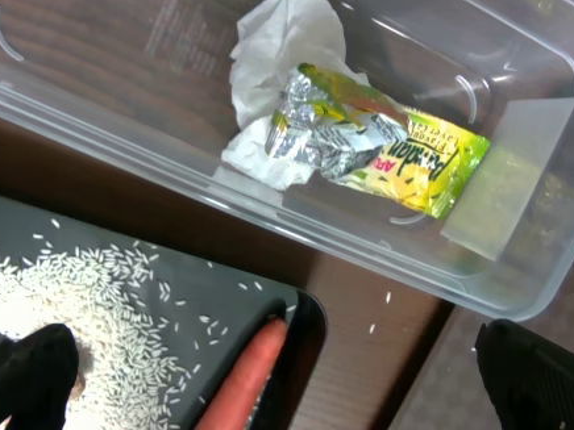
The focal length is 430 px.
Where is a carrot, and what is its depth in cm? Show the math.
Position in the image: (232, 404)
Edges: (232, 370), (262, 388)
Span in the image = sqrt((262 - 232)^2 + (388 - 370)^2) = 35 px
True span ≈ 2.2 cm
Depth = focal length * true span / span in the image = 430 * 2.2 / 35 = 27.0 cm
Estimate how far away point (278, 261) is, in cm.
27.3
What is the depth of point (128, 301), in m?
0.261
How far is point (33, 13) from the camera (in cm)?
23.7
